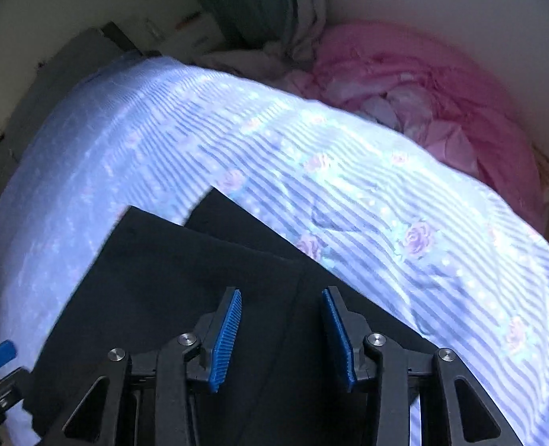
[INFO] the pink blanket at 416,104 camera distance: 20.6 inches
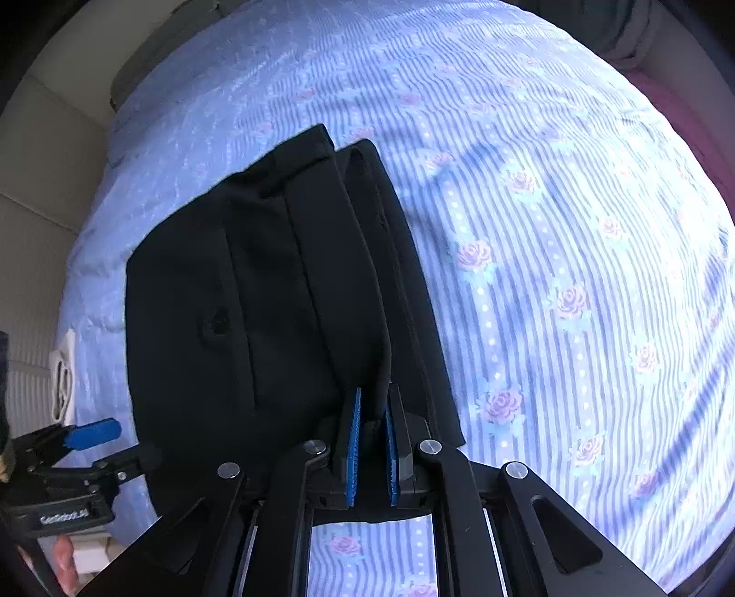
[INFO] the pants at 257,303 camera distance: 7.0 inches
